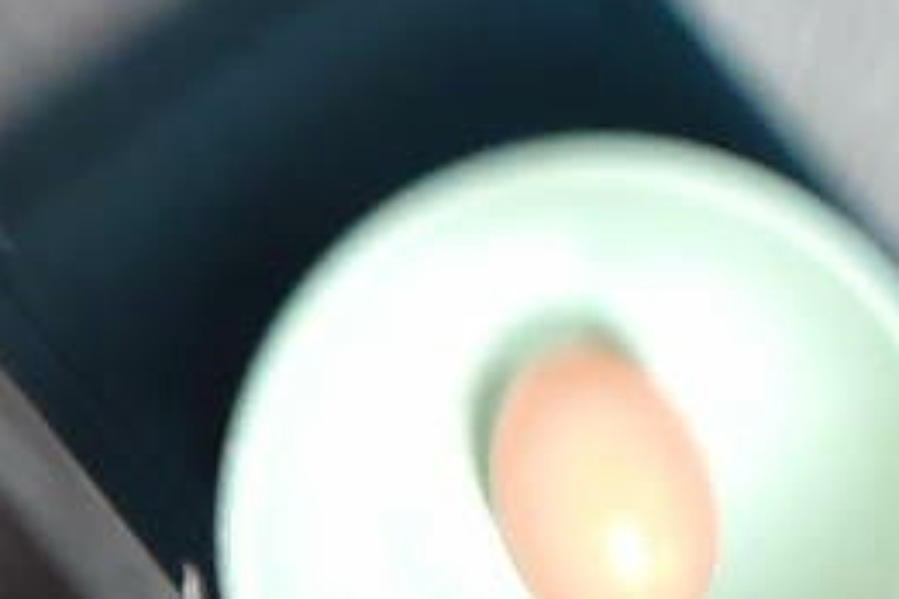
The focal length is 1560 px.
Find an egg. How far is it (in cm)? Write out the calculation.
Pixel: (601, 494)
Edge pixels: (502, 527), (704, 469)
Span in the image = sqrt((704 - 502)^2 + (527 - 469)^2) = 210 px
Real span: about 4.2 cm
Depth = focal length * real span / span in the image = 1560 * 4.2 / 210 = 31.2 cm
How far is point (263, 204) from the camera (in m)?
0.34
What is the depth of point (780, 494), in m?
0.32
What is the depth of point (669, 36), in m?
0.35
